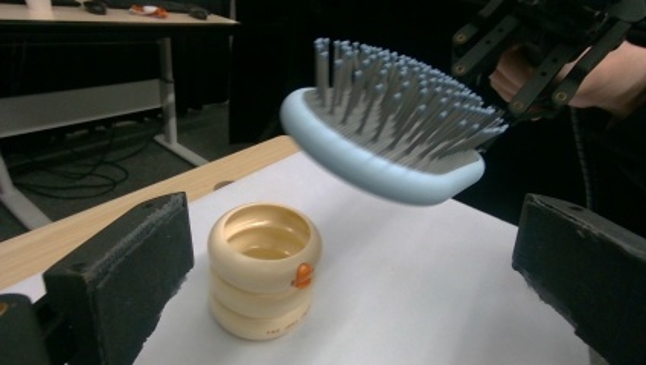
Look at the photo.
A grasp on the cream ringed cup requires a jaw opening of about nine centimetres.
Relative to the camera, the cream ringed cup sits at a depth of twenty-six centimetres.
